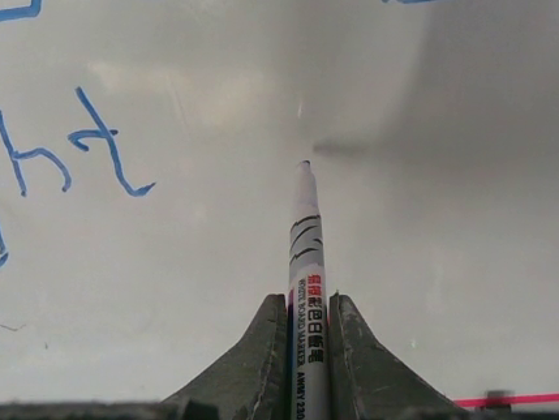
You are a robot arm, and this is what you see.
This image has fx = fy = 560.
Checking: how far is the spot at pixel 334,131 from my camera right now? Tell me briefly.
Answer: About 20.6 centimeters.
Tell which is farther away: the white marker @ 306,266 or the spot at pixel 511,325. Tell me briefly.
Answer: I think the spot at pixel 511,325.
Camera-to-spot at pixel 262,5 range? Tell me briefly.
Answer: It's about 18.3 centimeters away.
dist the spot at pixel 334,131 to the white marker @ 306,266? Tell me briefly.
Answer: That's roughly 7.1 centimeters.
